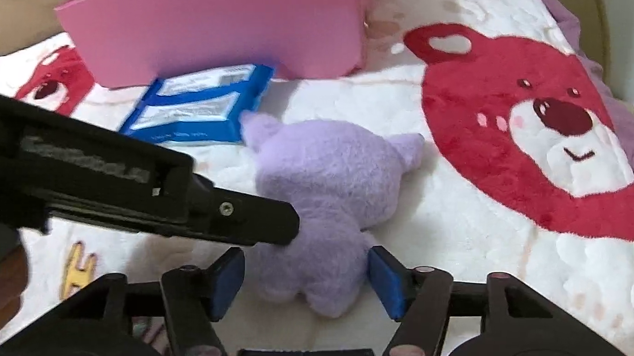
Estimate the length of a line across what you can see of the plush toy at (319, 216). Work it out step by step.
Physical size ≈ 8.7 cm
Edges: (305, 301), (336, 120)
Size in the image = √((336 − 305)² + (301 − 120)²) = 184 px
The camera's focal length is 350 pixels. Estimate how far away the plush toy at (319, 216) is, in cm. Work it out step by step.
Depth = focal length × physical size / size in the image = 350 × 8.7 / 184 = 16.5 cm
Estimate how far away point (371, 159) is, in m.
0.16
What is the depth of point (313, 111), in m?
0.24
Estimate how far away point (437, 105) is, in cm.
21.9
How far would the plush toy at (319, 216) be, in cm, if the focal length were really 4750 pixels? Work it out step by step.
Depth = focal length × physical size / size in the image = 4750 × 8.7 / 184 = 224.6 cm
